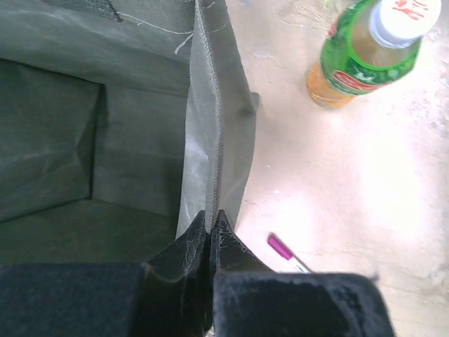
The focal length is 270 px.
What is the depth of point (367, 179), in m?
0.366
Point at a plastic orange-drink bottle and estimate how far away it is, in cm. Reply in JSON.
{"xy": [372, 45], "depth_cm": 17.2}
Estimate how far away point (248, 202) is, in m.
0.399
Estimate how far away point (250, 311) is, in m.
0.030
